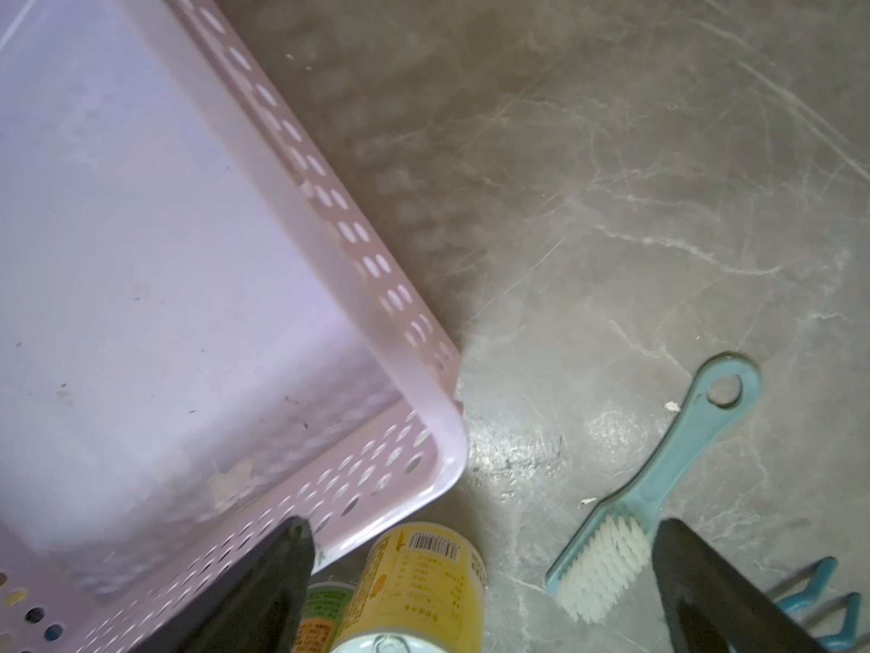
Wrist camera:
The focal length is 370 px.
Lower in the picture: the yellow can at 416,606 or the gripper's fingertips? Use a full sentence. In the picture, the yellow can at 416,606 appears lower than the gripper's fingertips.
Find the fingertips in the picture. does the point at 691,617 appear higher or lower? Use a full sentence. In the picture, the point at 691,617 appears lower than the fingertips.
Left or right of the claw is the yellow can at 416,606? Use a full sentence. For alignment with the yellow can at 416,606, the direction of travel is left.
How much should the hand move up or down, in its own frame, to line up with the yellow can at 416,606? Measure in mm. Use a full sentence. In the gripper frame, the vertical correction needed to align with the yellow can at 416,606 is 93 mm down.
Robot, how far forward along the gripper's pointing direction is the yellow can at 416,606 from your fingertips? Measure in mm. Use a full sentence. The fingertips would draw even with the yellow can at 416,606 after a forward move of 34 mm.
